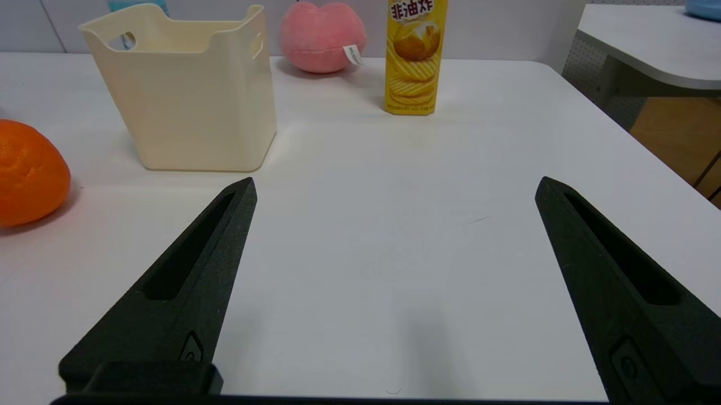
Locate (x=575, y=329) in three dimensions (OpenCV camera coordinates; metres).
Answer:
(0.124, 0.073, 0.211)

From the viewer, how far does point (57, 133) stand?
1.295 feet

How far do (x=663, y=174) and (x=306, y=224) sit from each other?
1.095 feet

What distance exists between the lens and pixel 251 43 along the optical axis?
0.291 metres

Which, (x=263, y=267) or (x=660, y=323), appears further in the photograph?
(x=263, y=267)

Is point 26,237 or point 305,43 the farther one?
point 305,43

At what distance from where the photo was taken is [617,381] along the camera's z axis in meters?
0.076

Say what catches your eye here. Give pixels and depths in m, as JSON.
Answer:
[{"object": "carton", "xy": [414, 55], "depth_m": 0.387}, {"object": "bin", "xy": [185, 113], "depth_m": 0.294}]

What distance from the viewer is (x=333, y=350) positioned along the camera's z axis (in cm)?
20.1

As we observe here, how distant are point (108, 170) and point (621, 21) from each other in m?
1.045

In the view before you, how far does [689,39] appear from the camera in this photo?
727mm

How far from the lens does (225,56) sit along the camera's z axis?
0.264 metres

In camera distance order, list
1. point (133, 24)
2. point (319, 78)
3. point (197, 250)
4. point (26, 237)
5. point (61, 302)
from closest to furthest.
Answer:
1. point (197, 250)
2. point (61, 302)
3. point (26, 237)
4. point (133, 24)
5. point (319, 78)

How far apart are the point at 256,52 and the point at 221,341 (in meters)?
0.229

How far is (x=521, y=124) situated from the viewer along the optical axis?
0.422m

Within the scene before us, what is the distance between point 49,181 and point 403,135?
0.308 meters

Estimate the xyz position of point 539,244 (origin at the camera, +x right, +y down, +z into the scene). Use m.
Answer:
(0.129, 0.029, 0.266)

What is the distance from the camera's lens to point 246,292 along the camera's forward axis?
0.758 ft
